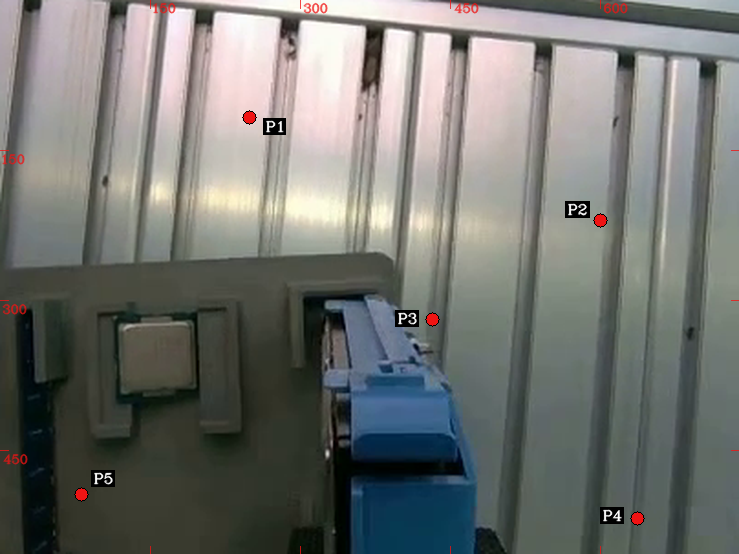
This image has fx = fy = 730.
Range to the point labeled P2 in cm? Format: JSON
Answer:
{"answer_cm": 34.4}
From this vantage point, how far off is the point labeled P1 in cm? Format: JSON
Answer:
{"answer_cm": 33.5}
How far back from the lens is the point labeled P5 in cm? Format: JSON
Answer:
{"answer_cm": 31.2}
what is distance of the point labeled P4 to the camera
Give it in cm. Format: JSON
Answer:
{"answer_cm": 34.0}
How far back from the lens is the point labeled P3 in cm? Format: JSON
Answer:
{"answer_cm": 33.8}
